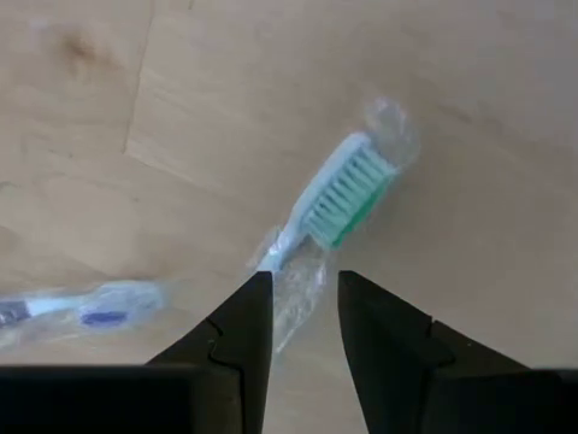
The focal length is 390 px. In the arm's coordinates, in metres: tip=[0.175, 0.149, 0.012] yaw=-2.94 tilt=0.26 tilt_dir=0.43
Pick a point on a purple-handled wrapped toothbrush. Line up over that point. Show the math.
Purple-handled wrapped toothbrush: pixel (1, 318)
Spot straight below the gripper: (314, 252)
Gap right in the picture ≈ -0.142 m
Gap up in the picture ≈ -0.054 m
Picture right, in the arm's axes = (cos(yaw), sin(yaw)) = (cos(-2.94), sin(-2.94)) = (-0.980, -0.200)
Picture up, in the arm's axes = (-sin(yaw), cos(yaw)) = (0.200, -0.980)
Move = gap right × picture right + gap up × picture up = -0.142 × (-0.980, -0.200) + (-0.054) × (0.200, -0.980) = (0.128, 0.081) m
Goal = tip + move = (0.175, 0.149) + (0.128, 0.081) = (0.303, 0.230) m
Length of the move = √(0.128² + 0.081²) = 0.151 m
Lined up to begin with (within 0.02 m)? 0.151 ≥ 0.02, so no
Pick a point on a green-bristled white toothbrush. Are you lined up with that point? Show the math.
Green-bristled white toothbrush: pixel (331, 200)
Spot straight below the gripper: (314, 252)
Gap right in the picture ≈ 0.004 m
Gap up in the picture ≈ 0.020 m
Picture right, in the arm's axes = (cos(yaw), sin(yaw)) = (cos(-2.94), sin(-2.94)) = (-0.980, -0.200)
Picture up, in the arm's axes = (-sin(yaw), cos(yaw)) = (0.200, -0.980)
Move = gap right × picture right + gap up × picture up = 0.004 × (-0.980, -0.200) + 0.020 × (0.200, -0.980) = (0.000, -0.020) m
Goal = tip + move = (0.175, 0.149) + (0.000, -0.020) = (0.175, 0.129) m
Length of the move = √(0.000² + (-0.020)²) = 0.02000 m
Lined up (within 0.02 m)? 0.02000 ≥ 0.02, so no
